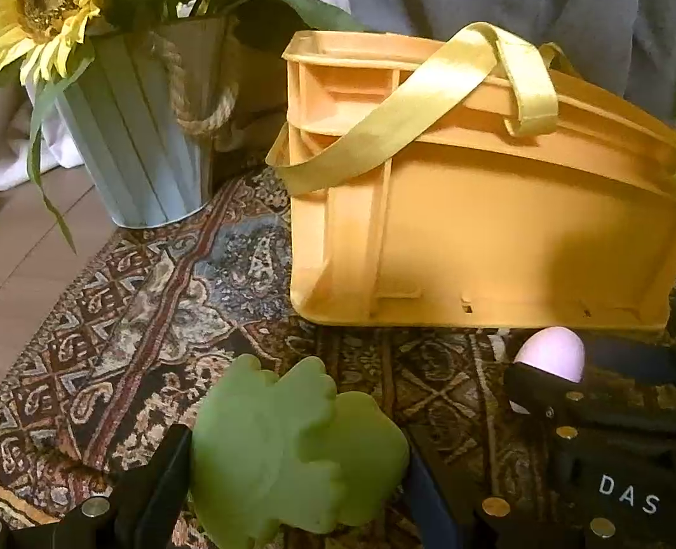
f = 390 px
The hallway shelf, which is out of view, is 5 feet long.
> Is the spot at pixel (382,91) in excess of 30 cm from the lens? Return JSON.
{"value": false}
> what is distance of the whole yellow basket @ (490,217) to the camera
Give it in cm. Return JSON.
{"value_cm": 18.5}
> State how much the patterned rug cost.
Can't tell from the photo.
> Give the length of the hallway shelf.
5 feet
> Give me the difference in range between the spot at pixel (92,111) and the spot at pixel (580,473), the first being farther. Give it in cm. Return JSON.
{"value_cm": 12.0}
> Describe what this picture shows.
A gripper holds a green, scallop-edged object above a patterned rug, with a yellow-orange plastic bin with a ribbon strap, a metal pail holding a sunflower, a pale pink egg-shaped object and another black device marked "DAS" nearby.
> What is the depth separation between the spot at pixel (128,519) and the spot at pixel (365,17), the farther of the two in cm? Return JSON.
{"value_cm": 33.2}
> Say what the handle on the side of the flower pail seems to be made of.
It seems to be made of twisted rope.
